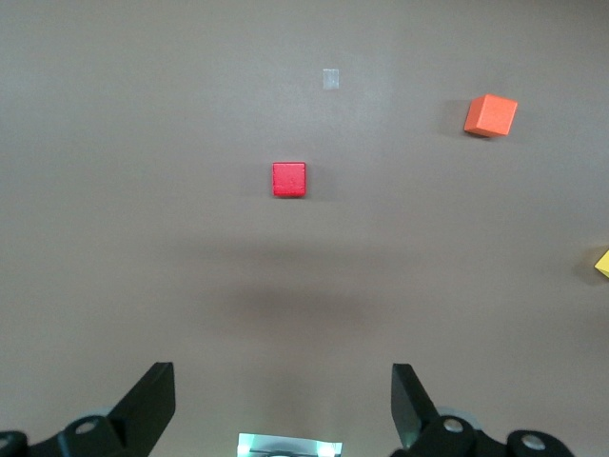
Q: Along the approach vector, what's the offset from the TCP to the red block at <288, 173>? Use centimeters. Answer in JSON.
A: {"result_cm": 39.6}
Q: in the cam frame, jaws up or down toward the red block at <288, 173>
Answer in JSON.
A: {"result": "up"}
